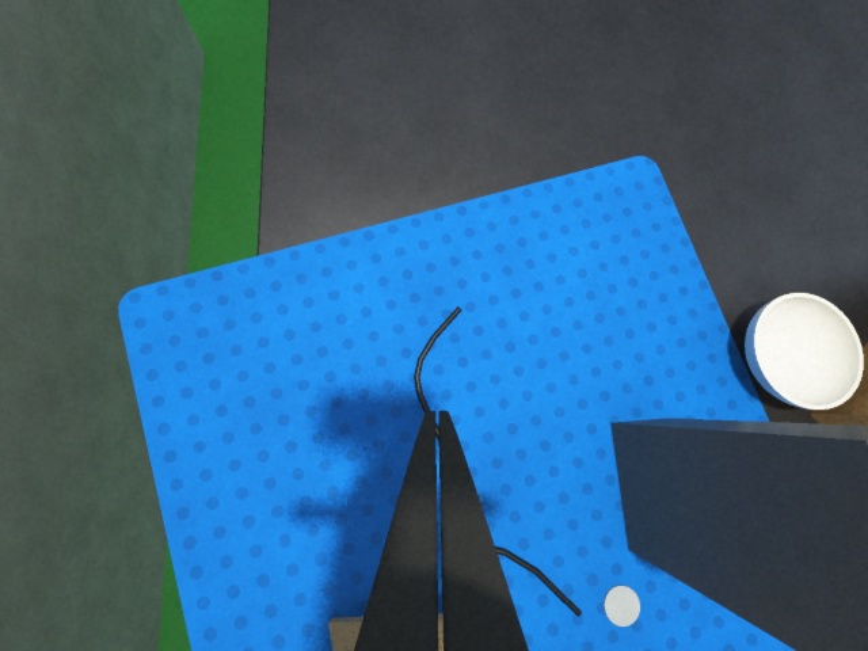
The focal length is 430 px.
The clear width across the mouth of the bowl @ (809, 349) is 3.1 in.
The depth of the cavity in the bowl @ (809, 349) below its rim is 1.1 in.
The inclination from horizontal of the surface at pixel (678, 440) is 90 degrees.
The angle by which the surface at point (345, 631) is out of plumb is 63 degrees.
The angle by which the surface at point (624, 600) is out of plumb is 90 degrees.
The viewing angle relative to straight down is 12 degrees.
